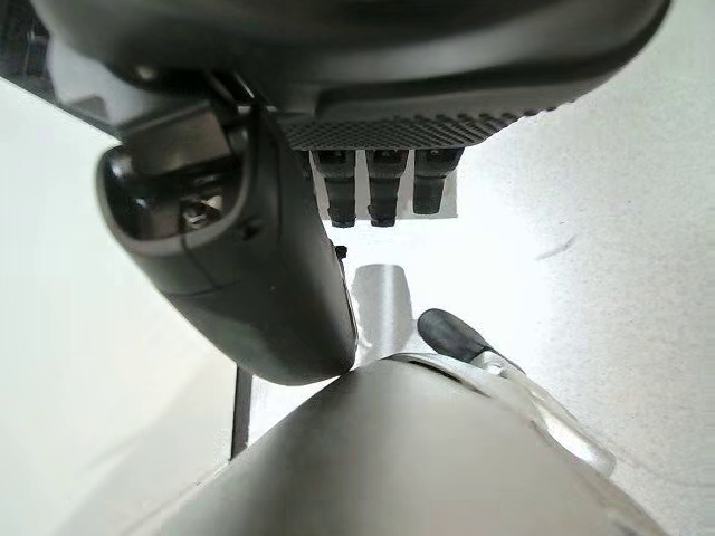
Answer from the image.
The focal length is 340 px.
**Question:** Distance between the spot at pixel (658, 351) and the spot at pixel (273, 310) please
Answer in cm.
**Answer:** 71.5

**Question:** Estimate depth: the spot at pixel (656, 112). Answer in cm.
**Answer:** 59.3

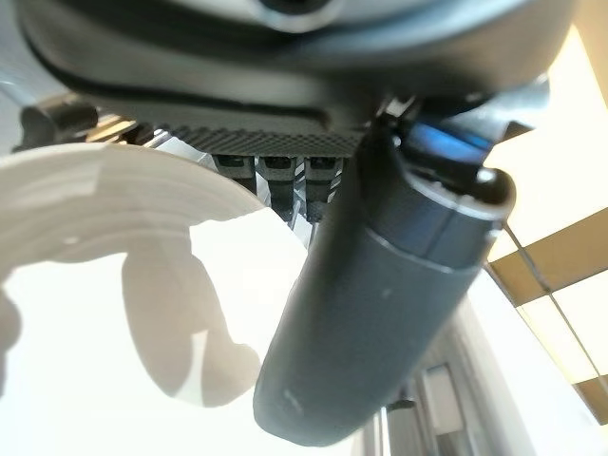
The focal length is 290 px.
**Question:** Distance between the spot at pixel (103, 194) and the spot at pixel (297, 360) please
Answer in cm.
**Answer:** 10.6

**Question:** Estimate depth: the spot at pixel (343, 100). Answer in cm.
**Answer:** 5.2

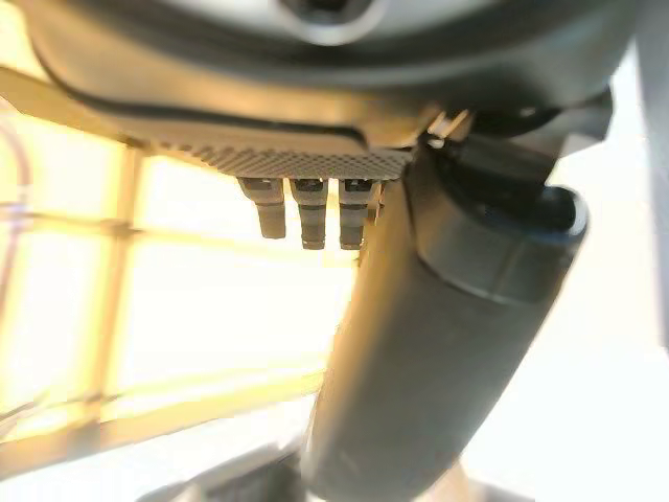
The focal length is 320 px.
**Question:** Distance between the spot at pixel (377, 157) and the spot at pixel (121, 271) please
Answer in cm.
**Answer:** 54.9

**Question:** Estimate depth: the spot at pixel (386, 251). Answer in cm.
**Answer:** 6.6

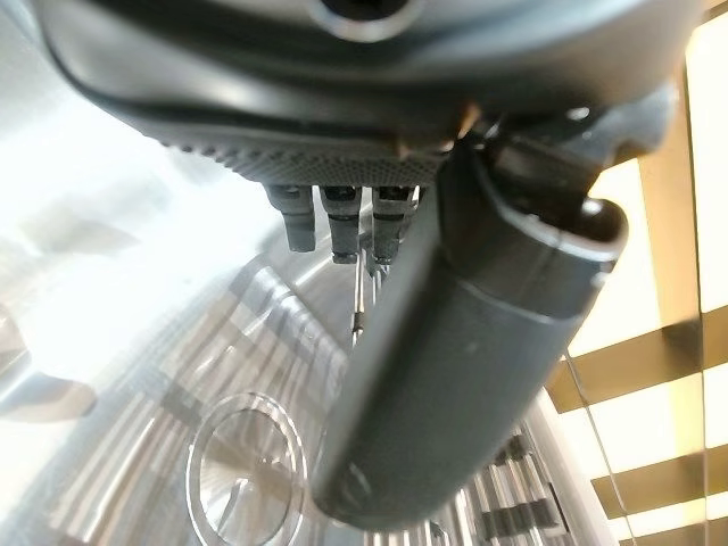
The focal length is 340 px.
**Question:** Distance between the spot at pixel (84, 40) and the spot at pixel (564, 275) please
Answer in cm.
**Answer:** 7.1

**Question:** Estimate depth: the spot at pixel (383, 171). Answer in cm.
**Answer:** 7.1

